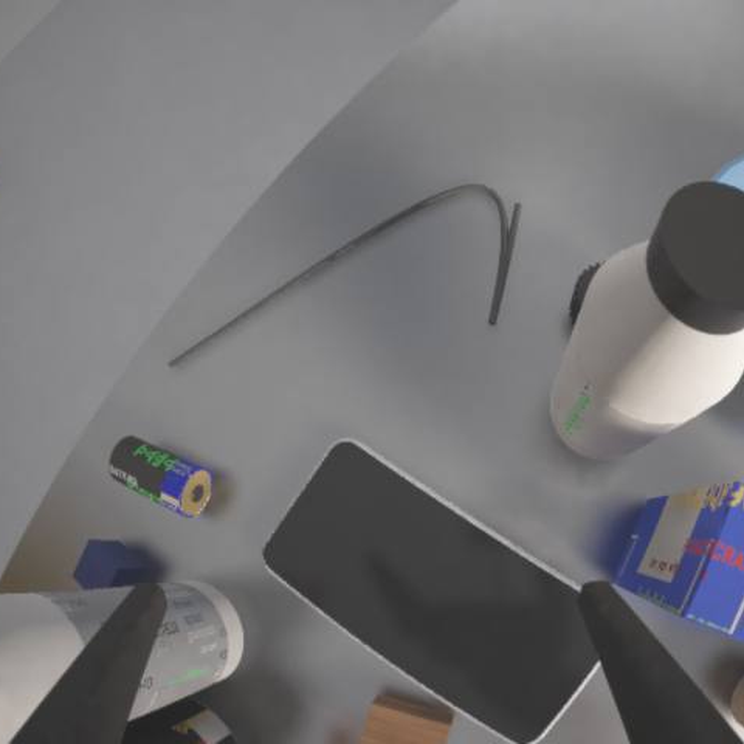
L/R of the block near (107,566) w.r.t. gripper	Left.
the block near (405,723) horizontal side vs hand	Right.
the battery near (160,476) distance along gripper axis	11.1 centimeters.
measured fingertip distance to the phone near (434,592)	9.9 centimeters.
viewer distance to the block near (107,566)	21.6 centimeters.
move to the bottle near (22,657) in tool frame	Left 9.9 centimeters, then down 2.2 centimeters, then back 1.3 centimeters.
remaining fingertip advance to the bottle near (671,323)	0.6 centimeters.
